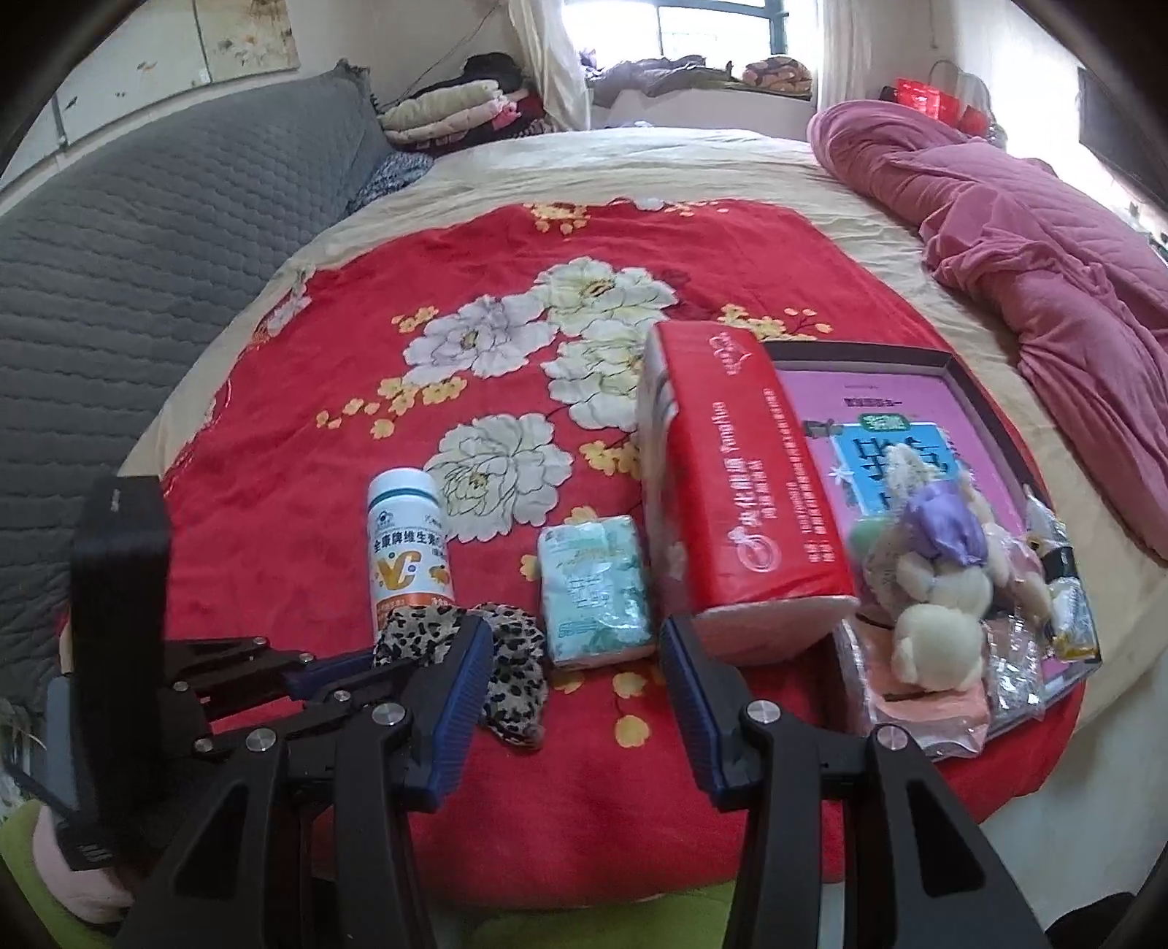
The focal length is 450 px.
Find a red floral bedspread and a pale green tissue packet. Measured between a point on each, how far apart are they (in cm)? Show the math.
Red floral bedspread: at (476, 354), depth ~ 40.2 cm
Pale green tissue packet: at (590, 565), depth ~ 22.6 cm
Gap across the image ~ 20.5 cm
Depth gap = 40.2 - 22.6 = 17.6 cm
Total distance = sqrt(gap across the image**2 + depth gap**2) = sqrt(20.5**2 + 17.6**2) = 27.0 cm
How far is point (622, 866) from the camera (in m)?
0.15
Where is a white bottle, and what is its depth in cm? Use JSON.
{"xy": [407, 518], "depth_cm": 24.5}
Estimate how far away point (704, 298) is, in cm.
41.1
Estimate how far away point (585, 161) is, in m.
0.90
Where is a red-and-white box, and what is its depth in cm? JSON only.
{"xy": [744, 539], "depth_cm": 16.3}
